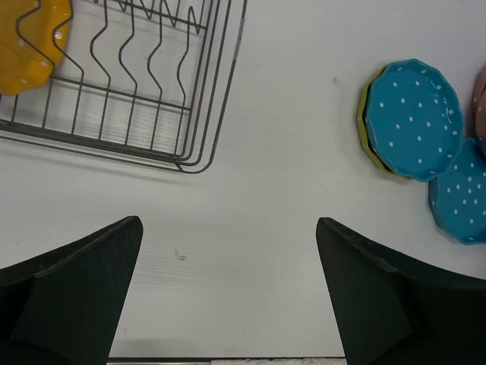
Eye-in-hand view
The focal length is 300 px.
1. Along the approach direction, how far is the orange-yellow plate near x=26, y=42 past the fingertips? Report lengths in meters.
about 0.229 m
2. Identify whether the rack near x=153, y=91 is left or right of the gripper in the image.
left
3. How far left or right of the fingertips is the orange-yellow plate near x=26, y=42? Report lengths in meters.
0.219 m left
4. Looking at the image, how far left or right of the fingertips is the olive plate near x=363, y=131? Report lengths in meters.
0.196 m right
5. The rack near x=153, y=91: how far in front of the fingers, along the direction the hand points? Report lengths in meters.
about 0.260 m
6. Please report the distance between the lens and the olive plate near x=363, y=131. Report lengths in meters.
about 0.461 m
